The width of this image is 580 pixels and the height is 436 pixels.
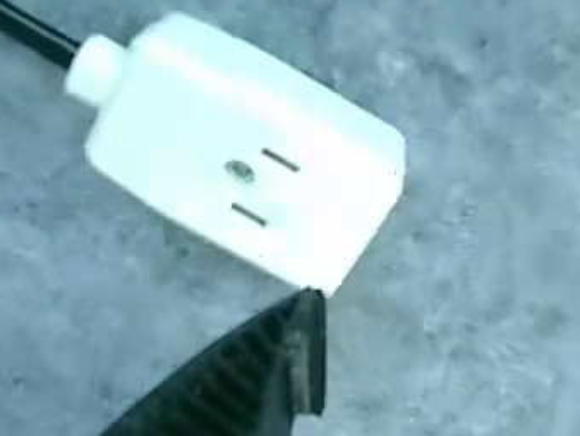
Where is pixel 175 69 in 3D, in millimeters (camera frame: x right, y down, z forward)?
(-17, -23, 121)

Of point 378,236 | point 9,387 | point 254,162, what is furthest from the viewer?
point 9,387

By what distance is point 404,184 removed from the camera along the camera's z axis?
144 mm

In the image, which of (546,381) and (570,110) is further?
(546,381)

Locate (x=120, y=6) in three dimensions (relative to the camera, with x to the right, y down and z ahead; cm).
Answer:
(-2.9, -3.6, 13.5)

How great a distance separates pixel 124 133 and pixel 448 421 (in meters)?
0.095

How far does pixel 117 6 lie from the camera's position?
0.443 ft

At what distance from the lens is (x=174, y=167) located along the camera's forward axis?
0.423ft

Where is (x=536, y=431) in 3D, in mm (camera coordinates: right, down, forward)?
(54, 47, 169)

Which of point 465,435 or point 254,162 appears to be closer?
point 254,162

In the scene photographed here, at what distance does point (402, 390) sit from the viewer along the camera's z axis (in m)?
0.168

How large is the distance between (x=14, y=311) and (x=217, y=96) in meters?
0.075

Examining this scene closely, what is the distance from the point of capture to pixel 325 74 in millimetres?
136

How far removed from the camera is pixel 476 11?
5.02 inches

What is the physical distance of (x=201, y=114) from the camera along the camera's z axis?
0.404ft

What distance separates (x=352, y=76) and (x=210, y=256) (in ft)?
0.154

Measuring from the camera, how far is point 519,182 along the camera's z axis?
14.1 cm

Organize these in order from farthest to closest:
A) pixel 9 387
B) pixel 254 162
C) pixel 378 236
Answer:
pixel 9 387 → pixel 378 236 → pixel 254 162

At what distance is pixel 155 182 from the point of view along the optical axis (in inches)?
5.15

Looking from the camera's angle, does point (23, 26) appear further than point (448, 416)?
No

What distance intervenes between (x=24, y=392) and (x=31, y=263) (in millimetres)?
34

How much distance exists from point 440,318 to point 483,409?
2.6 centimetres
